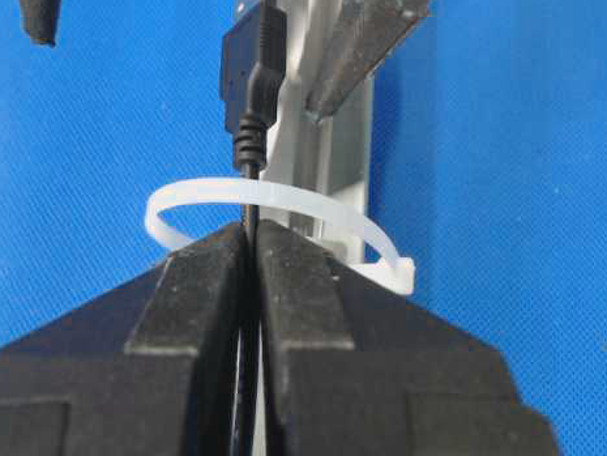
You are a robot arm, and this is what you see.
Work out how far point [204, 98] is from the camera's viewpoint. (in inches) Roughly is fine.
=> 10
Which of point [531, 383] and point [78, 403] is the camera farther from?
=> point [531, 383]
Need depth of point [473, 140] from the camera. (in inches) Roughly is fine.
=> 10
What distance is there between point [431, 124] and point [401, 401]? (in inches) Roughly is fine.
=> 7
